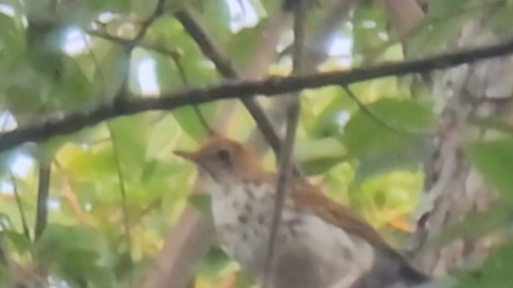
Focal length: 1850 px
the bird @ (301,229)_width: 0.07 m.
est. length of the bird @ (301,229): 0.18 m.
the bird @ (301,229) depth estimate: 1.22 m.
